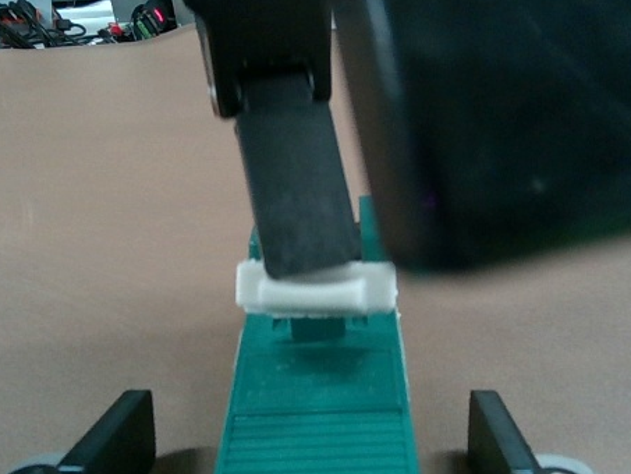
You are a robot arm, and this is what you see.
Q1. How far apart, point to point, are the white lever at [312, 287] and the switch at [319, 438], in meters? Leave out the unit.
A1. 0.033

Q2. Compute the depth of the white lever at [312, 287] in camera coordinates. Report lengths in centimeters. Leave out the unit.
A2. 11.9

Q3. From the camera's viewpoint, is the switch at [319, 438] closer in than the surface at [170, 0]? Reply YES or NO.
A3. YES

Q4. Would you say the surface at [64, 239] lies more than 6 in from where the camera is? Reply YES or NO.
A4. YES

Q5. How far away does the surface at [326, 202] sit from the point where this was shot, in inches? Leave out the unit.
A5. 4.7

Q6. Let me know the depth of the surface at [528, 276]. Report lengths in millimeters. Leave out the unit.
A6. 213

